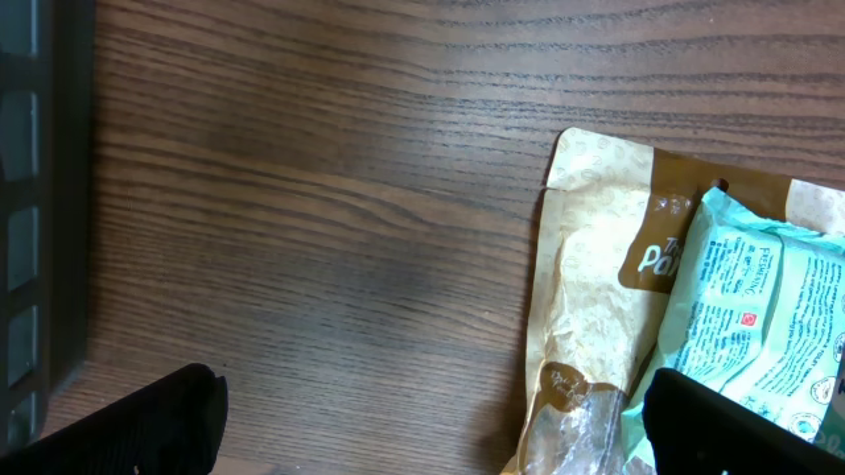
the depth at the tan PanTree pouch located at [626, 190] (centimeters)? 18.7 cm
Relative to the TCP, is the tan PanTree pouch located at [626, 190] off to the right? yes
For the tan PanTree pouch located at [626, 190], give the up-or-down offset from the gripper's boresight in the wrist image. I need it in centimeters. 0.9 cm up
